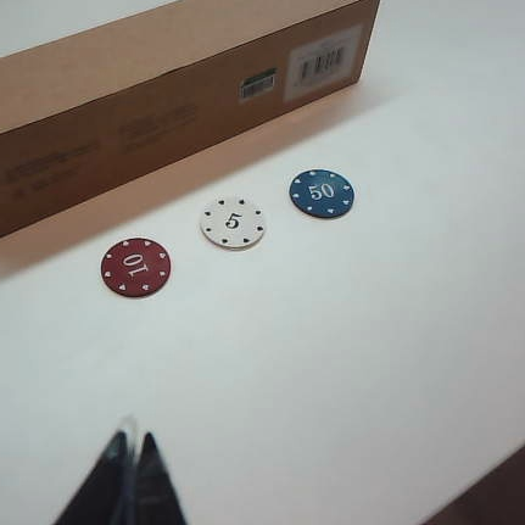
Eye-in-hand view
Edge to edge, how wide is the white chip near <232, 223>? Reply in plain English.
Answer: I'd put it at 3.7 cm.
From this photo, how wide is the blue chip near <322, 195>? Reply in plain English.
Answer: Maybe 3.9 cm.
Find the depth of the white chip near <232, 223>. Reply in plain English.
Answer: The white chip near <232, 223> sits about 31.9 cm away.
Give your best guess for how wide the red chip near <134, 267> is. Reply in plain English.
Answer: Maybe 3.8 cm.
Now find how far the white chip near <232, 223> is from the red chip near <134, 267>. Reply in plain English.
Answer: Around 6.3 cm, point to point.
